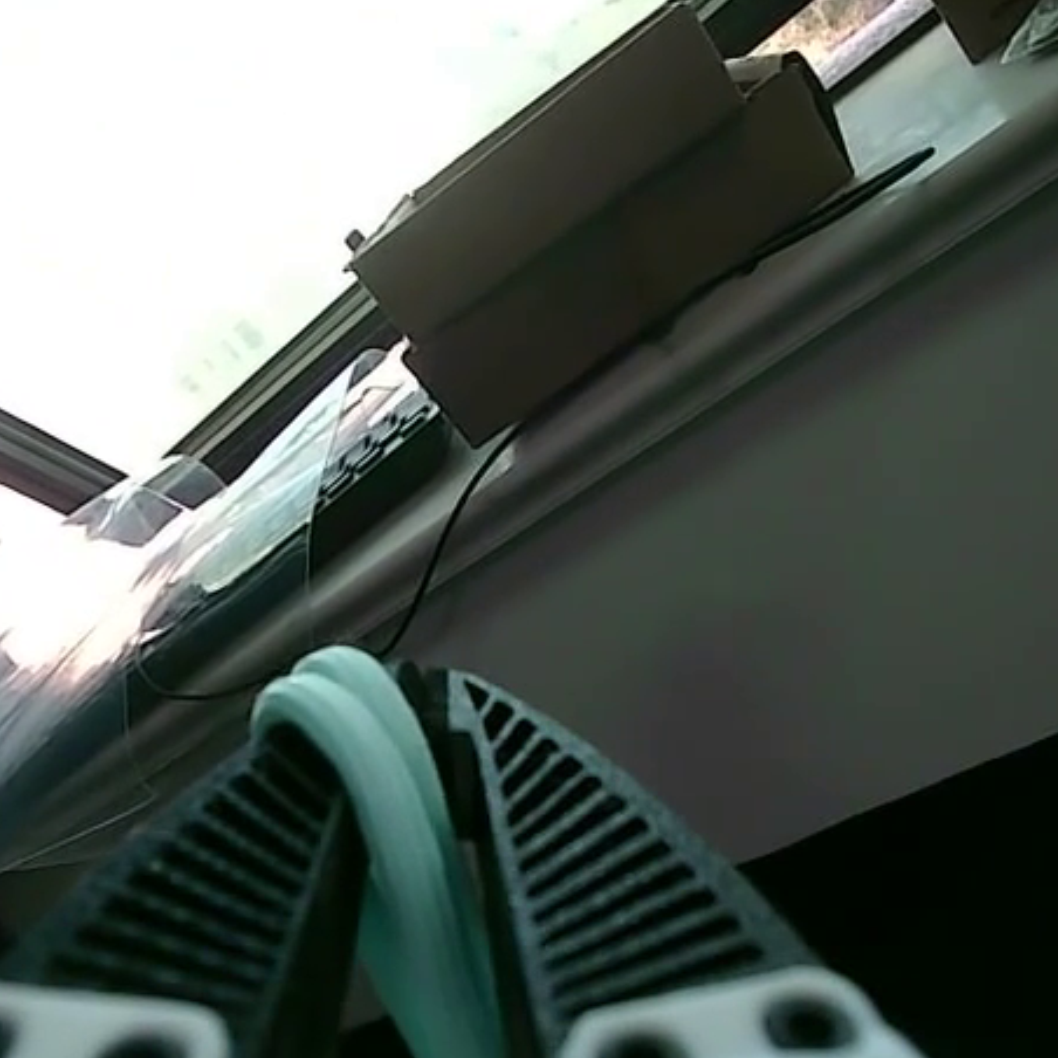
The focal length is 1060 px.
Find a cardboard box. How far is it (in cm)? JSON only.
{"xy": [640, 183], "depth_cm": 37.9}
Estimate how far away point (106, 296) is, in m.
0.854
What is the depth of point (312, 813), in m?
0.108
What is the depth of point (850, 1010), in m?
0.077
